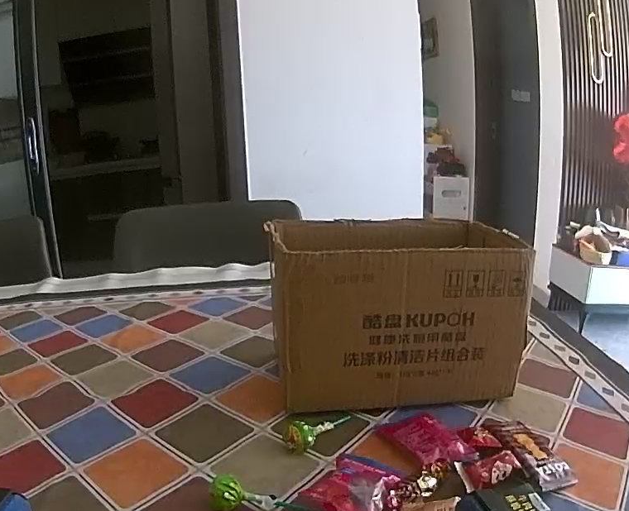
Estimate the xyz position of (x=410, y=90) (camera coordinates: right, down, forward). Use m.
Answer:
(0.334, -0.569, 1.663)

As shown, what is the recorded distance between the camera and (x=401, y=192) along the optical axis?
1.750 meters

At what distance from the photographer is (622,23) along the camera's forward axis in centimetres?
235.9

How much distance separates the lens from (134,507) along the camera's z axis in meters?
0.319

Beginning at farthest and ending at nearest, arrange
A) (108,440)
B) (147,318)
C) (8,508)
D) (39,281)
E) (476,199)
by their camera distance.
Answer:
1. (476,199)
2. (39,281)
3. (147,318)
4. (108,440)
5. (8,508)

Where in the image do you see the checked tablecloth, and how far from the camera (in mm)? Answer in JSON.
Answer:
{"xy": [100, 447], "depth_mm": 387}

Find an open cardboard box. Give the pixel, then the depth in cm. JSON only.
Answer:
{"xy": [402, 319], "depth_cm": 42.8}

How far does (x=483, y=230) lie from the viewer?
541mm

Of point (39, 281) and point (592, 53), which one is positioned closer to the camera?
point (39, 281)

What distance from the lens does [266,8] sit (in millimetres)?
1523

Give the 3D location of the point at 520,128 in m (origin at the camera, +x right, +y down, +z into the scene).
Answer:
(1.430, -0.917, 3.268)

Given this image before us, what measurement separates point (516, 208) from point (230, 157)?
2.471m

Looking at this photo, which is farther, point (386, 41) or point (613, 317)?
point (613, 317)

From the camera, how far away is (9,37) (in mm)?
1519

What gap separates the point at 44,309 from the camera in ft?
2.401

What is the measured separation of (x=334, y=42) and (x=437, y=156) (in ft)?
8.653

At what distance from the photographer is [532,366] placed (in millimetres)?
543

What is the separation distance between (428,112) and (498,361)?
424.5 cm

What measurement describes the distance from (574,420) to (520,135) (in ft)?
10.651
